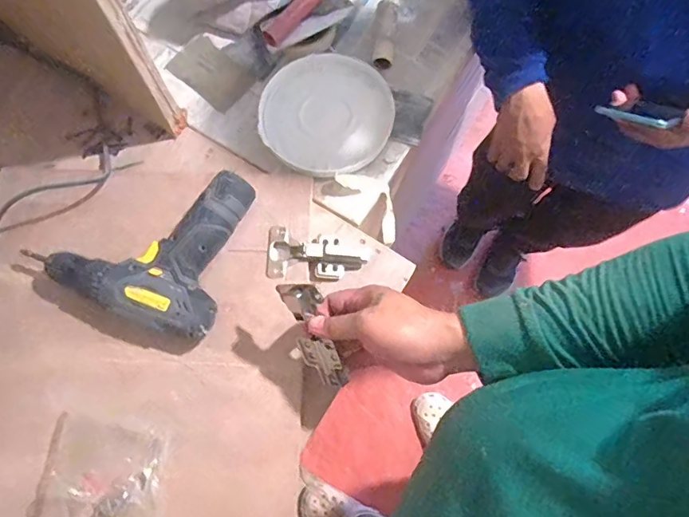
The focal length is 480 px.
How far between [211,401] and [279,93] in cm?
39.0

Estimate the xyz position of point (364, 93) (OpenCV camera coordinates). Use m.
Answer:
(0.026, -0.217, 0.638)

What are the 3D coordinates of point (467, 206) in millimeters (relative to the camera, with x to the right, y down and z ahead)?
(351, -149, 1380)

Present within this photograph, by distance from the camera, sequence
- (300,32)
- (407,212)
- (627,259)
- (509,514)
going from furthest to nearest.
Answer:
1. (407,212)
2. (300,32)
3. (627,259)
4. (509,514)

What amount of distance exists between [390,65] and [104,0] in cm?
35.0

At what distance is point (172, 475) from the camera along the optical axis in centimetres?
48.6

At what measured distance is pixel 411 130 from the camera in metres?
0.632

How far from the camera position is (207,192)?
54.1 centimetres

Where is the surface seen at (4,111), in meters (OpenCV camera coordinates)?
(-0.415, -0.179, 0.591)

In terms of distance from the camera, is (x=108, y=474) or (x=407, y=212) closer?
(x=108, y=474)

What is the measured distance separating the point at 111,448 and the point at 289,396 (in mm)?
182

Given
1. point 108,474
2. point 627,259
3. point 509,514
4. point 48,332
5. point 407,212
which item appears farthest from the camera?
point 407,212

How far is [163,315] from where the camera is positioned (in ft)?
1.616

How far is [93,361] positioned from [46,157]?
27.3cm

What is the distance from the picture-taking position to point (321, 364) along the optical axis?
18.69 inches

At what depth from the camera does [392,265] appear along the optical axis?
0.578 m

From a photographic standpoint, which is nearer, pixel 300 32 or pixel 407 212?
pixel 300 32

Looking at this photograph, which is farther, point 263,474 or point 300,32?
point 300,32

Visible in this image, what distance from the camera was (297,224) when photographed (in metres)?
0.572

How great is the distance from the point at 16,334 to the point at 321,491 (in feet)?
3.207

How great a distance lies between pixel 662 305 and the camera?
0.352m

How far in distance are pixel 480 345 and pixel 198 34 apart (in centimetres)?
56.1

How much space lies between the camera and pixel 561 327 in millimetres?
377
